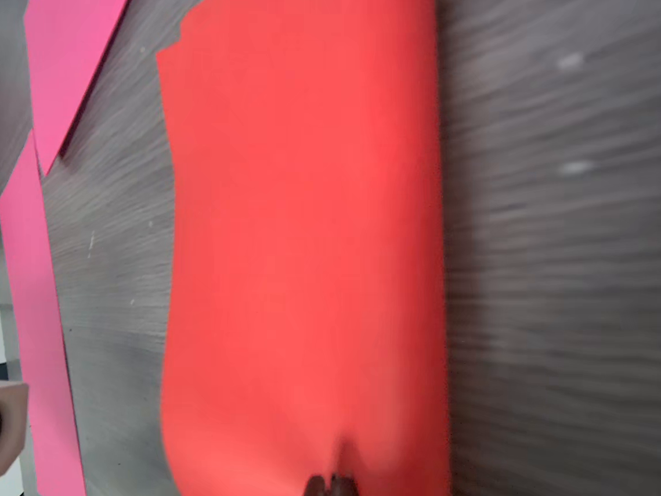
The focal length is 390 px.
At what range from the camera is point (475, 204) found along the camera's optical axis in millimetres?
67

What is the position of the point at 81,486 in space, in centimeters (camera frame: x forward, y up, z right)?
(28.1, -16.4, -18.3)

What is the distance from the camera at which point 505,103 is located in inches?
2.47

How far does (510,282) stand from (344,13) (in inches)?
2.22

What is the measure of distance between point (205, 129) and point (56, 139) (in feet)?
0.528

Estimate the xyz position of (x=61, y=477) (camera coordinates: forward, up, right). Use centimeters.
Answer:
(33.3, -18.7, -23.4)

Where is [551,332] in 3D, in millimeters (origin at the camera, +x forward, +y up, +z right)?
(60, -13, 35)

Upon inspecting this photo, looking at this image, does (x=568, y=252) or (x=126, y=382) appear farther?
(x=126, y=382)

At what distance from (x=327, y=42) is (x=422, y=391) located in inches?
2.66

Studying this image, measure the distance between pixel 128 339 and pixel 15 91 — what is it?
0.252 meters

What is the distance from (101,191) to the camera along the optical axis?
0.646 ft

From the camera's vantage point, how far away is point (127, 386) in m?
0.196

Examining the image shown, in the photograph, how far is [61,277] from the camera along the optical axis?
0.880 ft

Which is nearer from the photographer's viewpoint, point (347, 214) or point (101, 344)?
point (347, 214)

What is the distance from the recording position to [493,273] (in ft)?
0.215

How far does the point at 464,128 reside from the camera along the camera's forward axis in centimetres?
6.8

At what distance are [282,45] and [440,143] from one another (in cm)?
4.5

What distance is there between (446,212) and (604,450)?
0.139 ft

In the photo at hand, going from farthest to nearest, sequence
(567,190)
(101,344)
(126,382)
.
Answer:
(101,344) > (126,382) > (567,190)

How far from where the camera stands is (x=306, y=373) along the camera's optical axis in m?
0.095

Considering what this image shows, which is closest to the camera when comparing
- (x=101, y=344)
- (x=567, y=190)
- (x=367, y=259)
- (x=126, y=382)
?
(x=567, y=190)

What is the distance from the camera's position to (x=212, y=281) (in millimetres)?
124

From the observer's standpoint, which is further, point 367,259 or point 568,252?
point 367,259
